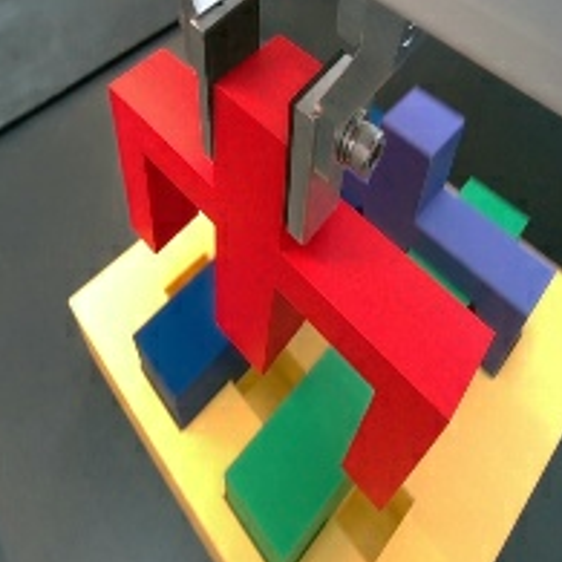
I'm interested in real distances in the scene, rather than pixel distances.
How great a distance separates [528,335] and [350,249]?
0.16 m

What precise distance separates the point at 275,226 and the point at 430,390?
5.9cm

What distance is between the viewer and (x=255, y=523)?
7.40 inches

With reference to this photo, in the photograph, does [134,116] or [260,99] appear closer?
[260,99]

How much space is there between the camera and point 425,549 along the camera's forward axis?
209 millimetres

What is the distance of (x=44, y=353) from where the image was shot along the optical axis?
306 mm

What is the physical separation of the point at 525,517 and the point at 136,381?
22.9cm

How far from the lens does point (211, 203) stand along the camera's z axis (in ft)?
0.54

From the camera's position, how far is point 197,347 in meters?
0.22

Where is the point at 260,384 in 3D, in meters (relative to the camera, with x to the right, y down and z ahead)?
(-0.012, 0.046, 0.270)

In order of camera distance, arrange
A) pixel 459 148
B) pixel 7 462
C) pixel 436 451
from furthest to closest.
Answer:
pixel 459 148 → pixel 7 462 → pixel 436 451

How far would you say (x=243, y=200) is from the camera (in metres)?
0.15

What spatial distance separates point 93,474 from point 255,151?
21.0 cm

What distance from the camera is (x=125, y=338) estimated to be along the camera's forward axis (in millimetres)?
253

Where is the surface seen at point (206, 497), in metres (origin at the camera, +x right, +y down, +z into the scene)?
(-0.036, 0.078, 0.215)

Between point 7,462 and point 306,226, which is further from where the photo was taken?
point 7,462

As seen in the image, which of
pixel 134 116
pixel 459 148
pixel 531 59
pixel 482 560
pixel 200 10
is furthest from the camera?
pixel 459 148

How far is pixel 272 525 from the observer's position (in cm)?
18.4

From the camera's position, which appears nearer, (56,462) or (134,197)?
(134,197)

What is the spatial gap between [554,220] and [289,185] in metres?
0.29

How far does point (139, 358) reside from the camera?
0.23m

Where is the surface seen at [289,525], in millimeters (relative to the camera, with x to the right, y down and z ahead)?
(3, 75, 185)

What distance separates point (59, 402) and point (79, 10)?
0.32m
